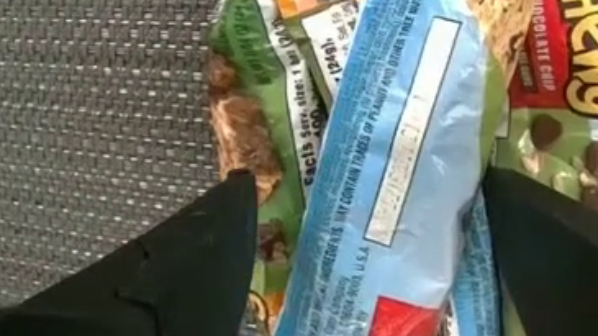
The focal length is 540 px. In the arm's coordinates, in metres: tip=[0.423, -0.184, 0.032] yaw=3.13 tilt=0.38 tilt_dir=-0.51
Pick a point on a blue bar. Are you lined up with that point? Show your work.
Blue bar: at (397, 143)
Where the gripper would land: (385, 195)
Error right in the picture ≈ 0.004 m
Error up in the picture ≈ 0.013 m
Picture right, in the arm's axes = (cos(yaw), sin(yaw)) = (cos(3.13), sin(3.13)) = (-1.000, 0.012)
Picture up, in the arm's axes = (-sin(yaw), cos(yaw)) = (-0.012, -1.000)
Move = error right * picture right + error up * picture up = 0.004 * (-1.000, 0.012) + 0.013 * (-0.012, -1.000) = (-0.004, -0.013) m
Goal = tip + move = (0.423, -0.184) + (-0.004, -0.013) = (0.419, -0.197) m
Length of the move = sqrt((-0.004)^2 + (-0.013)^2) = 0.014 m
Lined up (within 0.02 m)? 0.014 < 0.02, so yes
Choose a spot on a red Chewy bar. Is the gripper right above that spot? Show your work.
Red Chewy bar: at (584, 28)
Where the gripper would land: (385, 195)
Error right in the picture ≈ 0.037 m
Error up in the picture ≈ 0.034 m
Picture right, in the arm's axes = (cos(yaw), sin(yaw)) = (cos(3.13), sin(3.13)) = (-1.000, 0.012)
Picture up, in the arm's axes = (-sin(yaw), cos(yaw)) = (-0.012, -1.000)
Move = error right * picture right + error up * picture up = 0.037 * (-1.000, 0.012) + 0.034 * (-0.012, -1.000) = (-0.037, -0.034) m
Goal = tip + move = (0.423, -0.184) + (-0.037, -0.034) = (0.386, -0.218) m
Length of the move = sqrt((-0.037)^2 + (-0.034)^2) = 0.050 m
Lined up (within 0.02 m)? 0.050 >= 0.02, so no
